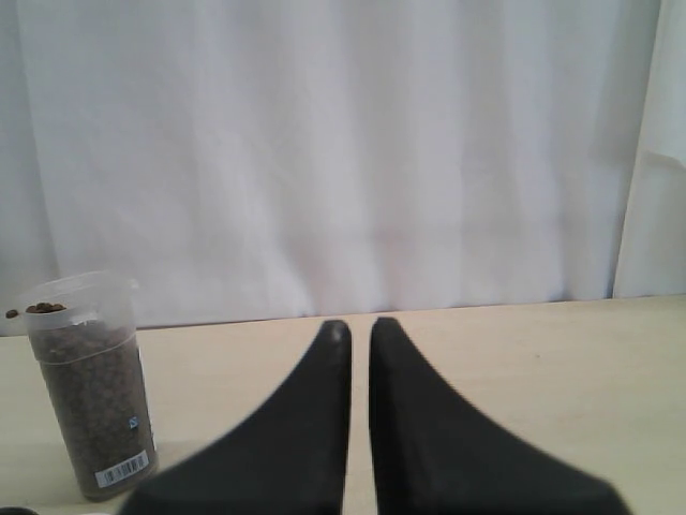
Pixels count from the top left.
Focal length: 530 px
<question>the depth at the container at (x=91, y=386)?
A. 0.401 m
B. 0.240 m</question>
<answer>A</answer>
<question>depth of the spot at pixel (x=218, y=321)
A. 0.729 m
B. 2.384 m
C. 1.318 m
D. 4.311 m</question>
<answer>A</answer>
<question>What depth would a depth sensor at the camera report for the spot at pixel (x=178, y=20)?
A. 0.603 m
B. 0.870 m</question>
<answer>A</answer>
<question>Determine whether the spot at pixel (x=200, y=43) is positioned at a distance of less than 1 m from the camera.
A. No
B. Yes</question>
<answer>B</answer>
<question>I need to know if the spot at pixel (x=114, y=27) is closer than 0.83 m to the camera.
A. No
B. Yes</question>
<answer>B</answer>
